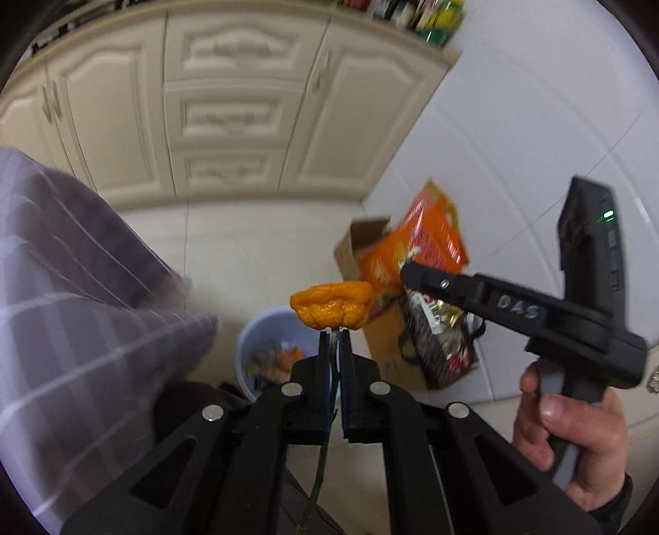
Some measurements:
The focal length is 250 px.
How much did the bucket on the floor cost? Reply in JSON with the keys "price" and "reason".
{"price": null, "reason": "The photo doesn't show what the bucket cost."}
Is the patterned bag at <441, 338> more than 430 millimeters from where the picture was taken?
yes
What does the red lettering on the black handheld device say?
The lettering is white, not red; it reads "DAS".
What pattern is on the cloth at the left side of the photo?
It has a checked pattern of pale lines.
